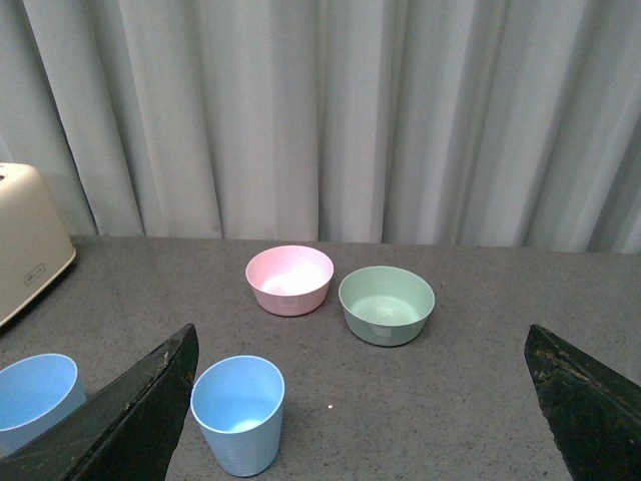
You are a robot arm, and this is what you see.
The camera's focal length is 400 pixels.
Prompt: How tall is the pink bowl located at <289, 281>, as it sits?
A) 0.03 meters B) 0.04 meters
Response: B)

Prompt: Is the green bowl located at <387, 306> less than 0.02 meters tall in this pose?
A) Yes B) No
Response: B)

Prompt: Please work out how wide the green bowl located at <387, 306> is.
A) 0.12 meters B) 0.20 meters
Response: A)

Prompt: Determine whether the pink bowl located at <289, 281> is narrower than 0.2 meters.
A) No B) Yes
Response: B)

